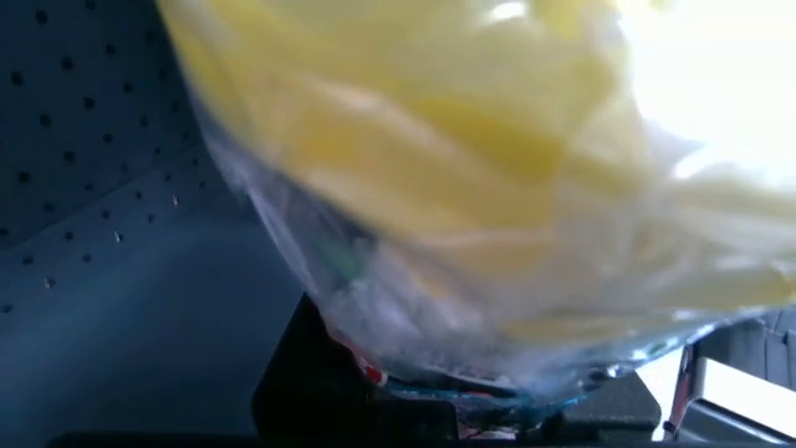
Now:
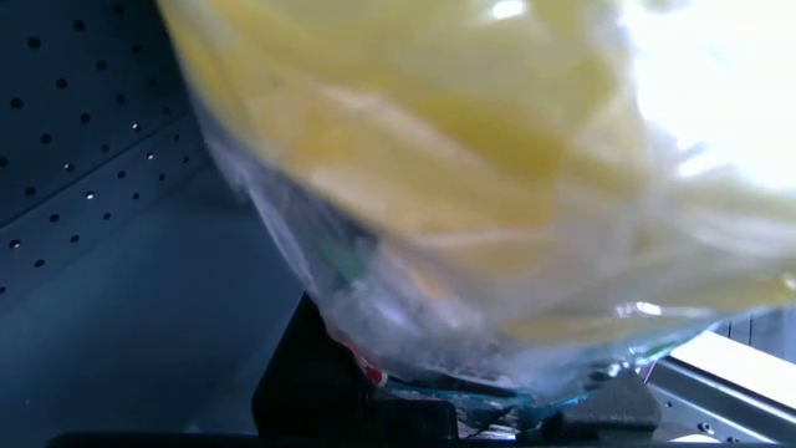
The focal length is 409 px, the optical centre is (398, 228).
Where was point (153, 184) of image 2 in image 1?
[169, 207]
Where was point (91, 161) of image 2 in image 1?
[110, 180]
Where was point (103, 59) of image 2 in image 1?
[130, 82]
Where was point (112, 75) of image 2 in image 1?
[137, 98]
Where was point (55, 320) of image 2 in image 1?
[60, 340]
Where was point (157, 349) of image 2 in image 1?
[162, 372]
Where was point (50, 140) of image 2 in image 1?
[73, 158]
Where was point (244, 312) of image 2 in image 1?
[253, 337]
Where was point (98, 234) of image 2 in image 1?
[111, 255]
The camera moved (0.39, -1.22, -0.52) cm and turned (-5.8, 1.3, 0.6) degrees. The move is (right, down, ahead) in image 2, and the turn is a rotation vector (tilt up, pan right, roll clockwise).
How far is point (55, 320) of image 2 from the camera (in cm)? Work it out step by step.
Same point in image 1: (60, 340)
Lens distortion: small
Corrected for the turn = (60, 340) rotated by (5.8, -1.3, -0.6) degrees = (53, 302)
Disparity in y = 302 − 320 = -18 px
Pixels from centre = 302 − 228 = 74 px
Depth = (focal length × move down − pixels from centre × move ahead) ÷ disparity = (409 × (-1.22) − 74 × (-0.52)) ÷ (-18) = (-498.98 − (-38.48)) ÷ (-18) = -460.5 ÷ (-18) = 25.6 cm
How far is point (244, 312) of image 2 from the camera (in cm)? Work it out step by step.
Same point in image 1: (253, 337)
Lens distortion: small
Corrected for the turn = (253, 337) rotated by (5.8, -1.3, -0.6) degrees = (247, 296)
Disparity in y = 296 − 312 = -16 px
Pixels from centre = 296 − 228 = 68 px
Depth = (focal length × move down − pixels from centre × move ahead) ÷ disparity = (409 × (-1.22) − 68 × (-0.52)) ÷ (-16) = (-498.98 − (-35.36)) ÷ (-16) = -463.62 ÷ (-16) = 29.0 cm
